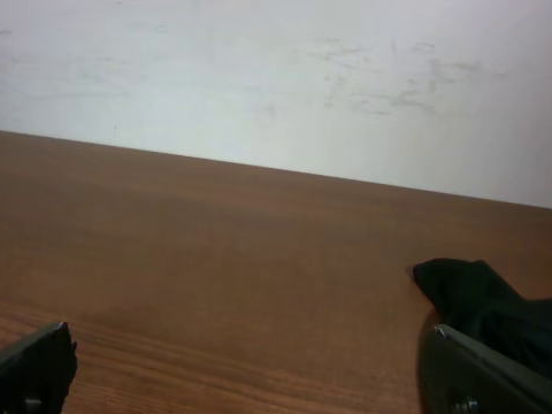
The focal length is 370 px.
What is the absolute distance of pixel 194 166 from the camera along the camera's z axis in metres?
0.604

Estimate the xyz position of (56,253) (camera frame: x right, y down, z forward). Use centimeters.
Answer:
(-23.2, 4.9, 37.8)

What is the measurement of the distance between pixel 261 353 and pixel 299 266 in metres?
0.124

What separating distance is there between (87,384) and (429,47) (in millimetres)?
553

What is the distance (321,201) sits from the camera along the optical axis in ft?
1.792

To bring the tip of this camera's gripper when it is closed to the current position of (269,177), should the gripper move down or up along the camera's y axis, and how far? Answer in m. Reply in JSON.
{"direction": "up", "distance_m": 0.081}

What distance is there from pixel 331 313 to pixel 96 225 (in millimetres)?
286

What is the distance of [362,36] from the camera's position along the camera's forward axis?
1.719ft

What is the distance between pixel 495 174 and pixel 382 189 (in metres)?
0.169

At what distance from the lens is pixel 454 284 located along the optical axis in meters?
0.384

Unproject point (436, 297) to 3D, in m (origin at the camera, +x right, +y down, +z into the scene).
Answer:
(0.158, 0.090, 0.383)

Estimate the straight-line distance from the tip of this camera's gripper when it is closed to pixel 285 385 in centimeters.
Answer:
21.1

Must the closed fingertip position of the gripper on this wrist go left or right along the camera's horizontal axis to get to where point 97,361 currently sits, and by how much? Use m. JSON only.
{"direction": "left", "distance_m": 0.129}

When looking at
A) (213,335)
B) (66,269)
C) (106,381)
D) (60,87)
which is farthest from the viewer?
(60,87)

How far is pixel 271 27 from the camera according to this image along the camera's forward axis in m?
0.531

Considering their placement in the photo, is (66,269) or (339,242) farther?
(339,242)

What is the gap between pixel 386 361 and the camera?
0.312 meters

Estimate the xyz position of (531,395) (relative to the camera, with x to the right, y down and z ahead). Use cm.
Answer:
(4.2, 3.1, 6.4)

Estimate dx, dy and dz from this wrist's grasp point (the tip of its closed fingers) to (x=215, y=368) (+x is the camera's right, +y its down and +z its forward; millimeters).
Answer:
(-39, 90, 189)

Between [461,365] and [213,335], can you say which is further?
[213,335]

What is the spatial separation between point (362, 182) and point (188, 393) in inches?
17.51

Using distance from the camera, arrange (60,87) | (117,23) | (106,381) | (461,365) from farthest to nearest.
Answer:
(60,87) → (117,23) → (106,381) → (461,365)

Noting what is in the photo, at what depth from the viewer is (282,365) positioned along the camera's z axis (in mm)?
296

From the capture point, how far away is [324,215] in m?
0.510

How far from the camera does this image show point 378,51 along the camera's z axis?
1.739 feet

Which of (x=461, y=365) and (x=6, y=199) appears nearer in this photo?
(x=461, y=365)

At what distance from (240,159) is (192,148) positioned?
85 millimetres
